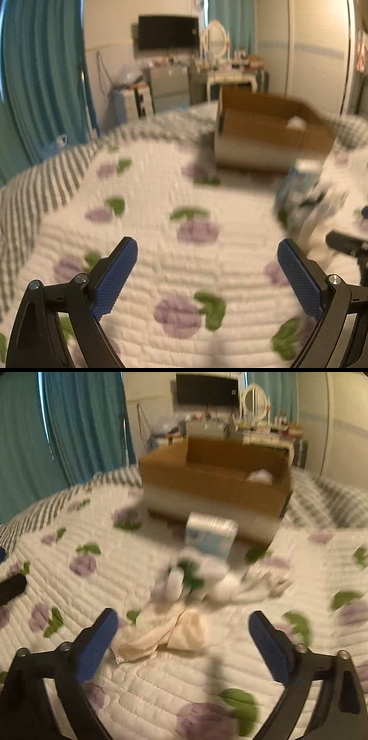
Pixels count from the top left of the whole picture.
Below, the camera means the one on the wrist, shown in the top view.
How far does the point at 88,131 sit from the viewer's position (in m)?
1.704

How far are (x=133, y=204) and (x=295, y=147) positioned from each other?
0.892ft

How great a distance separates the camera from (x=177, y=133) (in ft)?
1.384

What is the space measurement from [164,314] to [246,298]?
8.4 cm

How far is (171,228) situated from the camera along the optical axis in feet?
0.754

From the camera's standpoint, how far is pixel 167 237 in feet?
0.719

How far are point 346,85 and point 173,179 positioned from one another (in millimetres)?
2286

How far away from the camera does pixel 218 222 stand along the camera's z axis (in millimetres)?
235

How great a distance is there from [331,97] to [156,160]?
7.546 ft

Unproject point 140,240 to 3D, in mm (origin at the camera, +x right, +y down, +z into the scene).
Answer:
(-53, 67, 215)

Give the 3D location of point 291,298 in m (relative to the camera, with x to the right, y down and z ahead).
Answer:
(0.110, 0.121, 0.145)

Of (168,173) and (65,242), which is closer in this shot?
(65,242)

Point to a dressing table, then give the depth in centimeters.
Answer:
(229, 72), 178.5 centimeters

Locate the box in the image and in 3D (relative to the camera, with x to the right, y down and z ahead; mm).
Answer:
(268, 127), at (127, -87, 256)

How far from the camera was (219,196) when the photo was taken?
275 millimetres

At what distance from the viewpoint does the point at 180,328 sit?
0.139m

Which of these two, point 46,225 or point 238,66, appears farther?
point 238,66

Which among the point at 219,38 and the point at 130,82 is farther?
the point at 219,38

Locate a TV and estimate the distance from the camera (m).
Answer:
[168,32], 1.530 m

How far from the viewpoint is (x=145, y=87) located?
148.9cm
